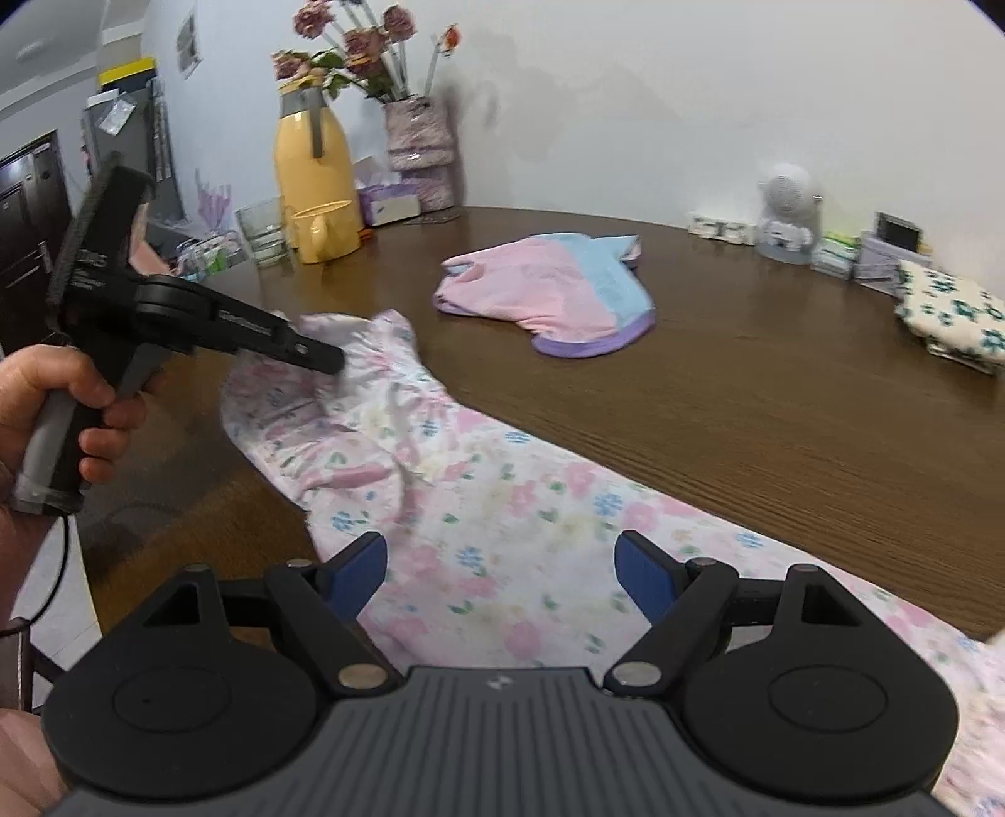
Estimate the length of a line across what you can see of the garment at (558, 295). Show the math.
Physical span ~ 19.1 cm
Edge pixels: (434, 295), (648, 295)
Span in pixels = 648 - 434 = 214 px
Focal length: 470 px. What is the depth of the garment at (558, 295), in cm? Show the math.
Distance = focal length * physical span / span in pixels = 470 * 19.1 / 214 = 41.9 cm
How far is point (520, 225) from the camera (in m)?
0.69
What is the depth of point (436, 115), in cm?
74.8
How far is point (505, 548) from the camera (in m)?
0.19
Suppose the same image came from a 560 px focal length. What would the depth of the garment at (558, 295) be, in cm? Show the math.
Distance = focal length * physical span / span in pixels = 560 * 19.1 / 214 = 50.0 cm
